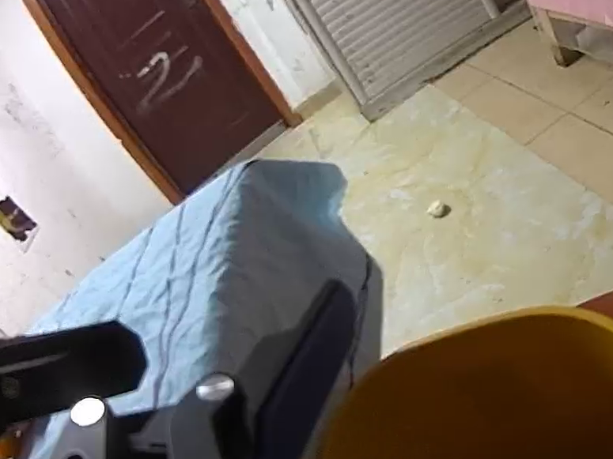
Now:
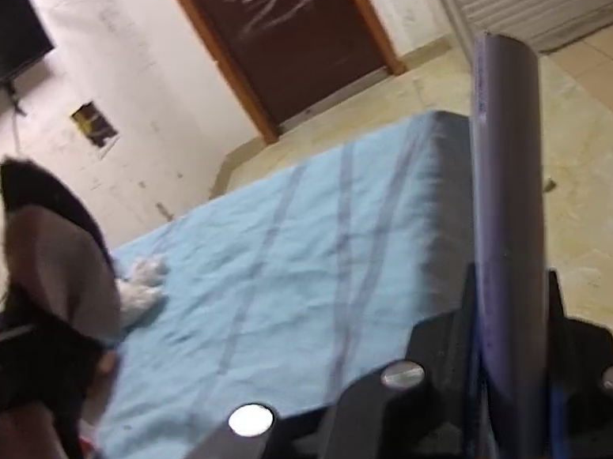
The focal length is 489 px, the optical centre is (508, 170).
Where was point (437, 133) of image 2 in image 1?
[243, 180]
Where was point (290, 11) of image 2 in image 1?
[183, 79]
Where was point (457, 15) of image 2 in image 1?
[338, 58]
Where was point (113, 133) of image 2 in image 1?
[33, 225]
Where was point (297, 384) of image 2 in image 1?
[134, 403]
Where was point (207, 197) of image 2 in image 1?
hidden
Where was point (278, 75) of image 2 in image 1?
[180, 144]
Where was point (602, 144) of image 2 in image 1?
[490, 162]
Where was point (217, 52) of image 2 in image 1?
[119, 130]
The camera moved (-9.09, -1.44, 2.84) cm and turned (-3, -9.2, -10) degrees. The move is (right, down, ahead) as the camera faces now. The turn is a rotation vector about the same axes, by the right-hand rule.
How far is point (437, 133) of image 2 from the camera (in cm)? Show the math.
Same point in image 1: (243, 180)
Lens distortion: too large to triangulate
Depth ≈ 31.7 cm
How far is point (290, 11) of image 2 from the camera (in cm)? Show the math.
Same point in image 1: (183, 79)
Lens distortion: too large to triangulate
Depth ≈ 230.1 cm
